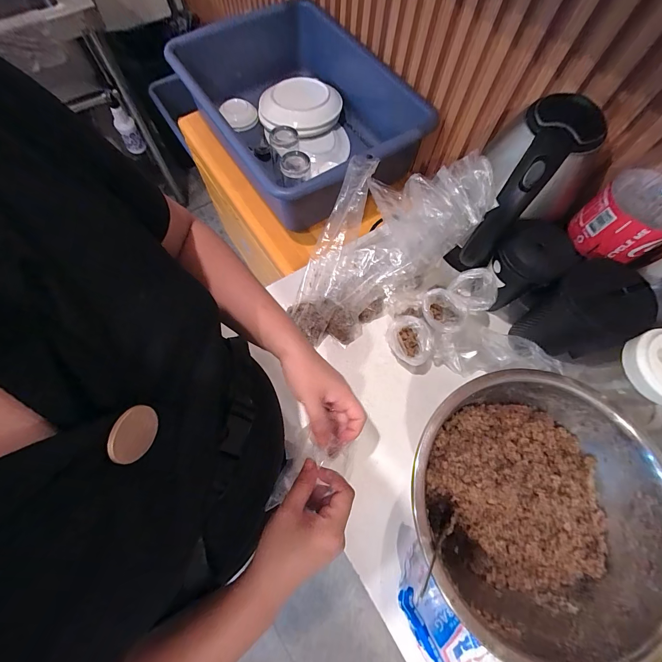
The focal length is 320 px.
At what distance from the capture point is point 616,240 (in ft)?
1.259

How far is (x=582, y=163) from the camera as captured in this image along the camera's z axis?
38.2 cm

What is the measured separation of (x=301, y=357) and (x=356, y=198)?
0.239m

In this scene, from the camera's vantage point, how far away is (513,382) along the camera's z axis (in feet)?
1.285

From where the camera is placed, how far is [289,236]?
66.1 cm

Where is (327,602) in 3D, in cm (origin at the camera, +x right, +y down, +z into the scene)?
(-1.0, 85.1, 99.0)

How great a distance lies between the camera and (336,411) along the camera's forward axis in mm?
352

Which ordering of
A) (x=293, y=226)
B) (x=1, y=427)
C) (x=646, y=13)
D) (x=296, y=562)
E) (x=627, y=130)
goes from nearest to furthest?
1. (x=1, y=427)
2. (x=296, y=562)
3. (x=646, y=13)
4. (x=627, y=130)
5. (x=293, y=226)

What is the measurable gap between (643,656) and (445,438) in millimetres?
244

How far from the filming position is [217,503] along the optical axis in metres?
0.277

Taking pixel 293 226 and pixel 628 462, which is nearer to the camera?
pixel 628 462

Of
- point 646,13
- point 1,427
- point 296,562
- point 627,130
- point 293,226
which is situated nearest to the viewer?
point 1,427

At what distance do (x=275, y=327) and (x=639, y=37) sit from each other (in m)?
0.533

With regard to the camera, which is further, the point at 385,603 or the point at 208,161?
the point at 208,161

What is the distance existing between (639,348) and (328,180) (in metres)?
0.470

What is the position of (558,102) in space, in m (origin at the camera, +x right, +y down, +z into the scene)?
(0.268, -0.269, 0.371)

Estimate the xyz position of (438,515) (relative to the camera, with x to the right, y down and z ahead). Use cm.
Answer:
(13.0, 22.4, 38.2)

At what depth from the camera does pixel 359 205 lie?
42.2cm

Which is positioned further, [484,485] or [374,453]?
[374,453]

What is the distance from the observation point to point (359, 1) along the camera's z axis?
0.641m

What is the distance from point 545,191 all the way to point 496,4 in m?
0.293

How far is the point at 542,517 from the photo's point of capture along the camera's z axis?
1.256ft

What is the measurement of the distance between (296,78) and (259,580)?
97.2 cm
